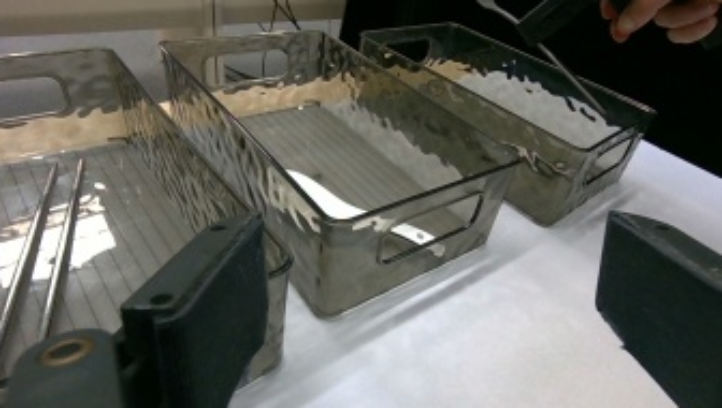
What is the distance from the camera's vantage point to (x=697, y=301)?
0.068 metres

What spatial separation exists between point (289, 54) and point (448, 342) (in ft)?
1.043

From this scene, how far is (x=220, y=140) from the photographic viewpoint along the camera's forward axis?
33.0cm

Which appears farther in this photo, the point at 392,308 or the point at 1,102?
the point at 1,102

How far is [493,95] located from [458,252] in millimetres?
289

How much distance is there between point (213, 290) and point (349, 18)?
1530mm

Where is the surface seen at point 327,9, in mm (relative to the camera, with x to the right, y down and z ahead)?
(-113, -677, 1636)

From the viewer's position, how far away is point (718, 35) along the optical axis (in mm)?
323

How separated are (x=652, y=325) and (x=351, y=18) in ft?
4.994

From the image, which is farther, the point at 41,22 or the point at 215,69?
the point at 41,22

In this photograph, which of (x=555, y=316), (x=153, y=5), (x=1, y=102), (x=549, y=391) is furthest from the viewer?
(x=153, y=5)

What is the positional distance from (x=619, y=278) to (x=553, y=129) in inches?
17.83

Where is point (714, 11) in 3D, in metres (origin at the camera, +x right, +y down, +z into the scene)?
(0.252, -0.137, 0.311)

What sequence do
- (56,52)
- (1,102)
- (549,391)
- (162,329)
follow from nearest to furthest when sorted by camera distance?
(162,329), (549,391), (56,52), (1,102)

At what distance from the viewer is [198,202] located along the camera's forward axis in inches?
11.37

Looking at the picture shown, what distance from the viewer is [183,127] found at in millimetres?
401

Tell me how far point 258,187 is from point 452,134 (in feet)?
0.501

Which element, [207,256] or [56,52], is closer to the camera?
[207,256]

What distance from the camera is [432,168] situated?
38.4 cm

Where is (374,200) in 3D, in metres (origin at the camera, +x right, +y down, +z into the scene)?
(0.012, -0.003, 0.375)

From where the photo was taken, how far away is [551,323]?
295mm

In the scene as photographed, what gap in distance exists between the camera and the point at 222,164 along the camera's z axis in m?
0.342

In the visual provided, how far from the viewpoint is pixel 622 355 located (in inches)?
11.01
